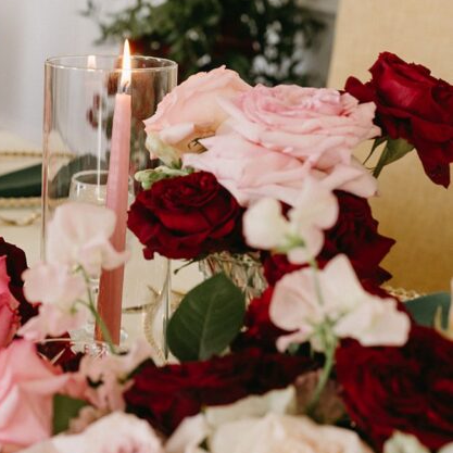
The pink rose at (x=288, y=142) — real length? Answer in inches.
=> 4.2 in
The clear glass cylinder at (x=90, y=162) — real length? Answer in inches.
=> 7.5 in
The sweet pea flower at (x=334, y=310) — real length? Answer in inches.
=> 2.5 in
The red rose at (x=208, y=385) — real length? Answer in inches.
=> 3.5 in
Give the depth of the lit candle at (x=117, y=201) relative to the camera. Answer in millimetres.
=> 1190 mm
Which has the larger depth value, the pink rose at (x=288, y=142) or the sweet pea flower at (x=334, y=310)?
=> the pink rose
